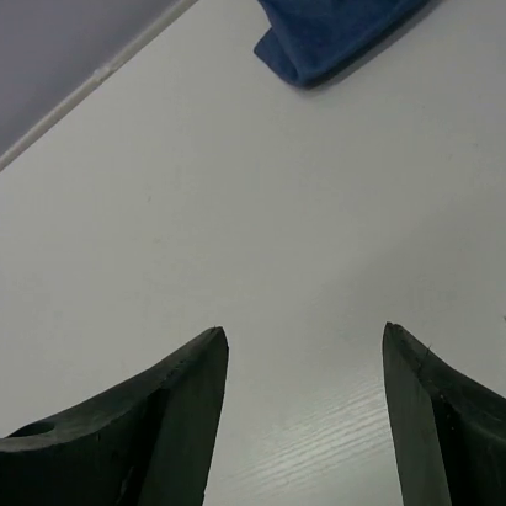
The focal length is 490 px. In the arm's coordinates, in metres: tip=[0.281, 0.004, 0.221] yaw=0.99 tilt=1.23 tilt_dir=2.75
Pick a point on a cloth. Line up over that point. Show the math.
Cloth: pixel (328, 19)
Where the gripper would land: (457, 382)
Offset right in the image ≈ -0.078 m
Offset up in the image ≈ 0.316 m
Image right, in the arm's axes = (cos(yaw), sin(yaw)) = (cos(0.99), sin(0.99)) = (0.549, 0.836)
Image up, in the arm's axes = (-sin(yaw), cos(yaw)) = (-0.836, 0.549)
Move = offset right * image right + offset up * image up = -0.078 * (0.549, 0.836) + 0.316 * (-0.836, 0.549) = (-0.307, 0.108) m
Goal = tip + move = (0.281, 0.004) + (-0.307, 0.108) = (-0.026, 0.112) m
Distance to move = sqrt((-0.307)^2 + 0.108^2) = 0.325 m
Lined up before moving (within 0.02 m)? 0.325 >= 0.02, so no
